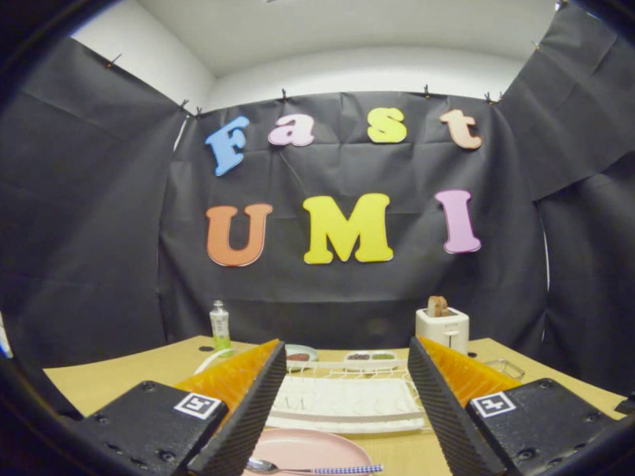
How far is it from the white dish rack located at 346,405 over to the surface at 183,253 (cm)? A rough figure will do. 98
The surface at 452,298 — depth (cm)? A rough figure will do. 87
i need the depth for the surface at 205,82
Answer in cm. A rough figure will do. 152
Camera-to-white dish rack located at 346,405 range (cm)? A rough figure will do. 39
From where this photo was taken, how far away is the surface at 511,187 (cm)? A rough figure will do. 89
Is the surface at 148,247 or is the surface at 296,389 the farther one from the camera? surface at 148,247
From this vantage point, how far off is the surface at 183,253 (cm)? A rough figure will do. 104
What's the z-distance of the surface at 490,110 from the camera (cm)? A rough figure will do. 98
